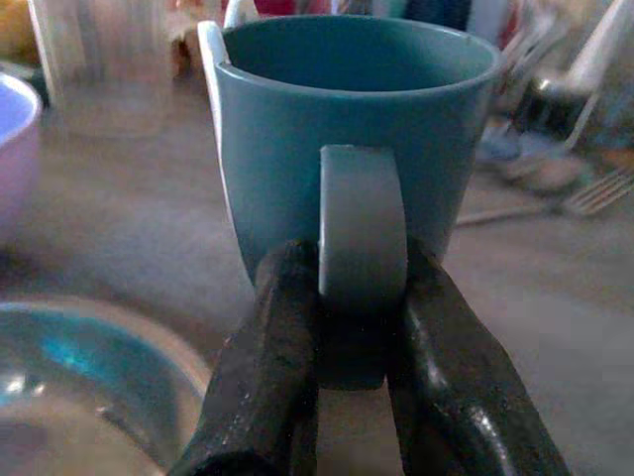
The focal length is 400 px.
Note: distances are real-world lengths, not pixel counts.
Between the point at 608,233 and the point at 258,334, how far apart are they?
0.896 ft

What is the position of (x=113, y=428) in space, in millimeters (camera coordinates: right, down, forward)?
(-62, 60, 122)

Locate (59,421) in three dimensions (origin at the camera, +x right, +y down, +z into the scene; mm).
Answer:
(-79, 58, 123)

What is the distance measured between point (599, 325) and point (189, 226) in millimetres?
205

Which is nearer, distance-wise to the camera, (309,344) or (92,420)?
(309,344)

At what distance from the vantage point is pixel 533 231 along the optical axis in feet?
0.808

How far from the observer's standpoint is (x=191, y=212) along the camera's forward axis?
0.750 ft

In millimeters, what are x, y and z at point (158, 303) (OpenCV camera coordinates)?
(-66, 29, 167)

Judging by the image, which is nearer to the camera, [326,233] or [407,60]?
[326,233]

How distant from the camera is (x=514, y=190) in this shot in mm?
289

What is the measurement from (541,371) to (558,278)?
0.235 feet

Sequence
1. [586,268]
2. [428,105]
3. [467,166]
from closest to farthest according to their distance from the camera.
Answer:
[428,105] → [467,166] → [586,268]

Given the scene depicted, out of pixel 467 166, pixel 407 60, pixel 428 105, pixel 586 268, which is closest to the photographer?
pixel 428 105

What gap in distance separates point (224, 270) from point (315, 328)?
13.5cm

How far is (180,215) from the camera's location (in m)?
0.224

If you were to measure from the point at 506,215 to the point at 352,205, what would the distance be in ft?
0.726

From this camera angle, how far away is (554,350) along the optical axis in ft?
0.547

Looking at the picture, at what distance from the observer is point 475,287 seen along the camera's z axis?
195 millimetres

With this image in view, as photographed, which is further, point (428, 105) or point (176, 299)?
point (176, 299)

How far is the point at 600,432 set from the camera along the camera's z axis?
0.450 feet

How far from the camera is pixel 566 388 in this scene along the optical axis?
151mm

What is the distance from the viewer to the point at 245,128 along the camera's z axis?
0.308 ft

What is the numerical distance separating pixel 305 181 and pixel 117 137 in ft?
0.853
